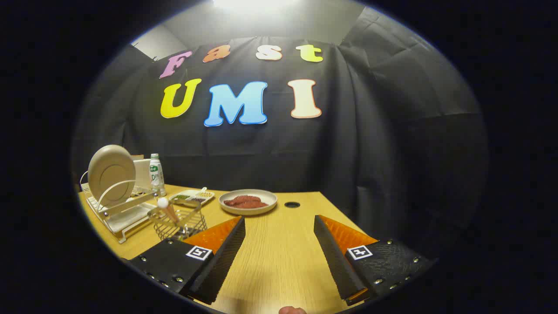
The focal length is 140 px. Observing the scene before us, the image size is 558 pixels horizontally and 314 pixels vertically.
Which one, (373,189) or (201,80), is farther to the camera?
(201,80)

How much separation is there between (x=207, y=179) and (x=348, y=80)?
3.507 feet

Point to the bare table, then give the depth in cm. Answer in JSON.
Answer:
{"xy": [279, 261], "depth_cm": 17.7}

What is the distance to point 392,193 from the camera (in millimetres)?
531

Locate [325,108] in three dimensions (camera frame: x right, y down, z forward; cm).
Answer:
(23.3, -34.3, 71.1)

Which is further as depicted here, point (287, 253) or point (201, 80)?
point (201, 80)

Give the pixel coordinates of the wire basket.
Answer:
(181, 224)

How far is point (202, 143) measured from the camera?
667mm

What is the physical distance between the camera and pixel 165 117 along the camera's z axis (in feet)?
2.071

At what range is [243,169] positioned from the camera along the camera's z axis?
68.9 centimetres

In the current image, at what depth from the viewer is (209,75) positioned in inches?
25.75

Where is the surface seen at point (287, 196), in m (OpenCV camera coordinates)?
(0.017, 0.163, 0.587)

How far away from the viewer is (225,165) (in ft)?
2.234

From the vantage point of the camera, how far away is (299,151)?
707 mm

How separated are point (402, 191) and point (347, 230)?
0.669 meters

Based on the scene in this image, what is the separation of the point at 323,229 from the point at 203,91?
0.932 metres

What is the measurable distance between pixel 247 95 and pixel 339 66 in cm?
66.4

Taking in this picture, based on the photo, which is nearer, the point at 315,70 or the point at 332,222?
the point at 332,222

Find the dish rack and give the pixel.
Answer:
[119, 213]

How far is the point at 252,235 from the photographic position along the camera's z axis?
0.872 ft
